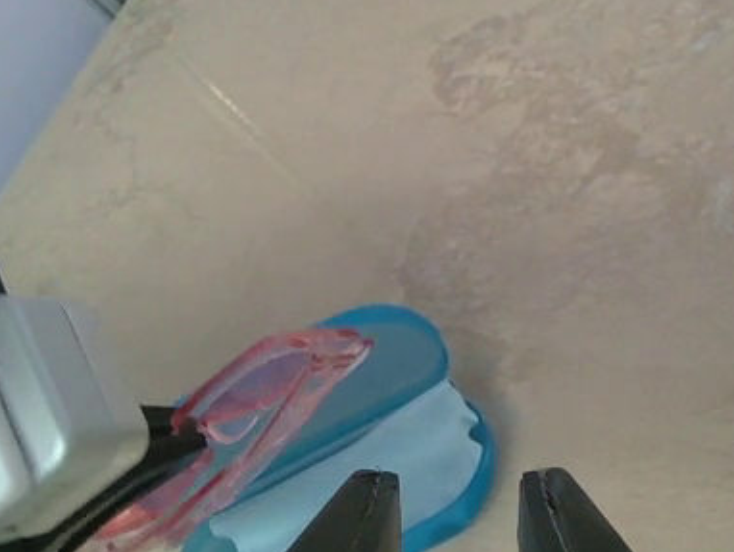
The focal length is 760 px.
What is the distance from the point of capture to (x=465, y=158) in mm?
422

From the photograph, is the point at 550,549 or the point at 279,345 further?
the point at 279,345

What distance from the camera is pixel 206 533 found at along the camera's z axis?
14.11 inches

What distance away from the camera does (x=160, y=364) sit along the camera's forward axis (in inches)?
18.74

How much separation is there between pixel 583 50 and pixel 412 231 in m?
0.14

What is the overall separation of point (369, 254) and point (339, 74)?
0.560 ft

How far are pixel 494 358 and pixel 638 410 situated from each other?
73mm

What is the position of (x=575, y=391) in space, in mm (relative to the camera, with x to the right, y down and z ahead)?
(89, 49, 316)

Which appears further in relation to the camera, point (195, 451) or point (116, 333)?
point (116, 333)

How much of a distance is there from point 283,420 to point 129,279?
0.32m

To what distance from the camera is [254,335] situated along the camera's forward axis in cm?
44.3

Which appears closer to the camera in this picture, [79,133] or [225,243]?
[225,243]

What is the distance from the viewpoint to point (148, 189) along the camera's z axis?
59.1 centimetres

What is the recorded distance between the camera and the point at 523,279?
35.9 centimetres

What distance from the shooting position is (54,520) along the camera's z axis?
7.27 inches

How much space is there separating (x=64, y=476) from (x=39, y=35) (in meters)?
0.76

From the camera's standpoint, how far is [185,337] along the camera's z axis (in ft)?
1.56

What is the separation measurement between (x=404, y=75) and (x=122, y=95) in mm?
323

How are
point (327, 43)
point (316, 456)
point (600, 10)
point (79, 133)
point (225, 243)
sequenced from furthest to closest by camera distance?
1. point (79, 133)
2. point (327, 43)
3. point (225, 243)
4. point (600, 10)
5. point (316, 456)

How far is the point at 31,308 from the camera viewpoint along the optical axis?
0.555 ft

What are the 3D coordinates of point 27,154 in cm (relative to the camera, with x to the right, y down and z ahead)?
(-31.8, -11.5, 74.6)

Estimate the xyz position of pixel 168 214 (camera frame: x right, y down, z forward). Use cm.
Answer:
(-14.0, -4.4, 55.7)

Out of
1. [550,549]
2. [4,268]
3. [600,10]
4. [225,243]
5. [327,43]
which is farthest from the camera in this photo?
[4,268]
